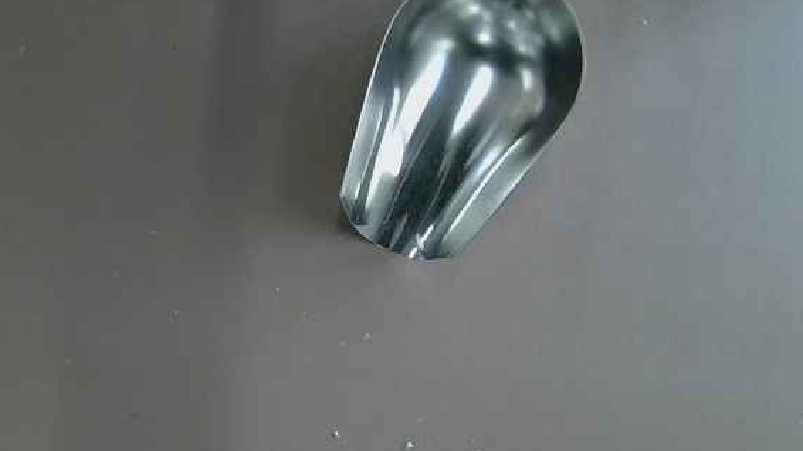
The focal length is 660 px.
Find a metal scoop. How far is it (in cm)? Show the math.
Position in the image: (473, 87)
Opposite edges: (380, 48), (567, 110)
Size in the image = √((567 − 380)² + (110 − 48)²) = 197 px
Actual size ≈ 9.5 cm
Depth = focal length × actual size ÷ size in the image = 660 × 9.5 ÷ 197 = 31.8 cm
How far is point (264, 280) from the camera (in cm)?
34.8
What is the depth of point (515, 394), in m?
0.357
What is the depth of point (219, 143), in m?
0.345
